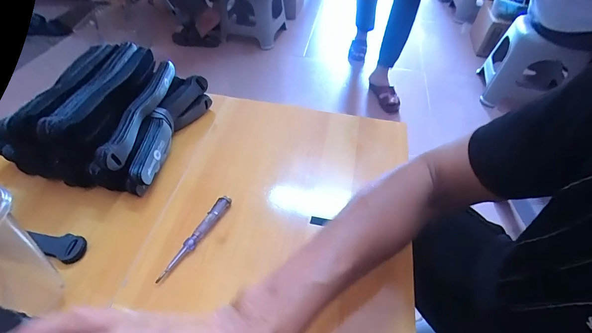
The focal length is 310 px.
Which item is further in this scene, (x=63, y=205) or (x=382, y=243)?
(x=63, y=205)

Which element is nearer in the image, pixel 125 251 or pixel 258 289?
pixel 258 289

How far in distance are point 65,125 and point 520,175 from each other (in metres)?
0.43

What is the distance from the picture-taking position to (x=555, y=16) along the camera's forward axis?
988 millimetres

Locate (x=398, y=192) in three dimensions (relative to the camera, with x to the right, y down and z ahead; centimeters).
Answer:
(9.3, 2.3, 28.2)

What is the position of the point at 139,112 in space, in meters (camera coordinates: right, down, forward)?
(-0.202, -0.070, 0.402)

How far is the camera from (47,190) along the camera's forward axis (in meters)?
0.40

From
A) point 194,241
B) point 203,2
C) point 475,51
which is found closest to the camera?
point 194,241

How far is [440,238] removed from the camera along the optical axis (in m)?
0.50

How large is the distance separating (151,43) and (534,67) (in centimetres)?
182.2

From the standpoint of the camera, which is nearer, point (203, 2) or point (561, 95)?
point (561, 95)

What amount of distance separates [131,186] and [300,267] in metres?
0.26

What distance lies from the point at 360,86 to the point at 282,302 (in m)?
1.60

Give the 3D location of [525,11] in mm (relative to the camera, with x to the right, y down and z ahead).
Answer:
(1030, -698, 1397)

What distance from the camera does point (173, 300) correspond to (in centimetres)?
31.4

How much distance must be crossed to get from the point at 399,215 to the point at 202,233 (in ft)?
0.71

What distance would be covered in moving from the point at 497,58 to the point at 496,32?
16.6 cm

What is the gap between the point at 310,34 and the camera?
152.4 centimetres

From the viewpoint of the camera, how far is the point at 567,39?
1.05 metres

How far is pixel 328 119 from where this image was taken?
0.50m

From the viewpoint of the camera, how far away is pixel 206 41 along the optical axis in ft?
5.38

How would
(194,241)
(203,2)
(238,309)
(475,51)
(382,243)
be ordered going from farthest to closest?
1. (475,51)
2. (203,2)
3. (194,241)
4. (382,243)
5. (238,309)

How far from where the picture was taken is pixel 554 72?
1308 mm
